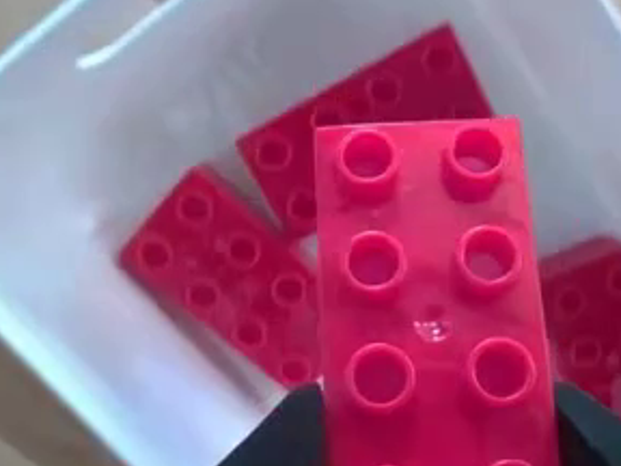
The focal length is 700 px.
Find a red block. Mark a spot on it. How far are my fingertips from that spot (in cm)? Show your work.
Where the fingertips would meet: at (432, 416), depth ≈ 10.9 cm
Red block: at (430, 341), depth ≈ 9.6 cm
Ahead = object depth − fingertip depth = 9.6 − 10.9 = -1.3 cm
Right of the fingertips ≈ -0.2 cm
Down from the fingertips ≈ -1.2 cm
Straight-line distance = √(ahead² + right² + down²) = √((-1.3)² + (-0.2)² + (-1.2)²) = 1.8 cm
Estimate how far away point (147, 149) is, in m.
0.199
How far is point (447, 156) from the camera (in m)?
0.099
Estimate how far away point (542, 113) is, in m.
0.208
